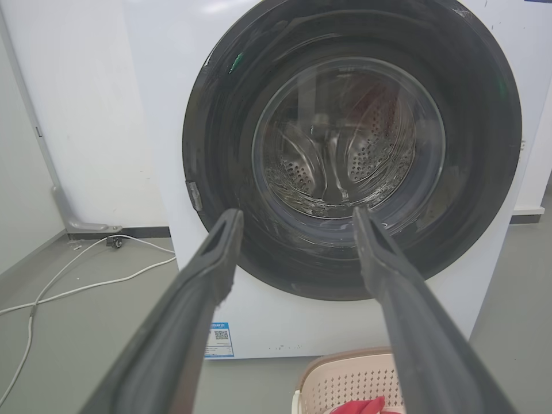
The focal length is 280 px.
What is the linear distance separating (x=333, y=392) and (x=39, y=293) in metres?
0.953

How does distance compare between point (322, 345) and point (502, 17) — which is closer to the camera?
point (502, 17)

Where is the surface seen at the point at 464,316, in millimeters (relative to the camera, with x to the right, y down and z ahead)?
(397, 233, 564)

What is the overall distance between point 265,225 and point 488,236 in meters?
0.399

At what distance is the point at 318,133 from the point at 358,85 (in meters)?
0.095

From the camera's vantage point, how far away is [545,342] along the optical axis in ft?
2.028

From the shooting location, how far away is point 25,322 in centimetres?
84.1

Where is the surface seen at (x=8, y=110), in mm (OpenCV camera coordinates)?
(-849, -307, 934)

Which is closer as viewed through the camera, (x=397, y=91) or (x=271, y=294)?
(x=397, y=91)

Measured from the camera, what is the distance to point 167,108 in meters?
0.412

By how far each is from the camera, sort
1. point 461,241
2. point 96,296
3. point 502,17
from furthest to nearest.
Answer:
point 96,296
point 461,241
point 502,17

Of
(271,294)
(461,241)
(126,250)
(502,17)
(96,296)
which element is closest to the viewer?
(502,17)

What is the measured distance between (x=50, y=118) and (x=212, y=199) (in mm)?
947

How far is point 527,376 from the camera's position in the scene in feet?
1.826

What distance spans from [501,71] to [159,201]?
1115 millimetres

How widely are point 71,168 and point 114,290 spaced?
1.650 feet

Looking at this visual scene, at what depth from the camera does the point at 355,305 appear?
0.559 m

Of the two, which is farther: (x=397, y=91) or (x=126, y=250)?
(x=126, y=250)

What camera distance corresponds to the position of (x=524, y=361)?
0.589 m

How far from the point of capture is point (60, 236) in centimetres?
115.9

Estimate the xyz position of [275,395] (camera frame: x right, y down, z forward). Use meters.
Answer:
(-0.002, 0.390, 0.592)

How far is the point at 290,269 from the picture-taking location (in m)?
0.492

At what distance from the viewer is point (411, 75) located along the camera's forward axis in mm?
363
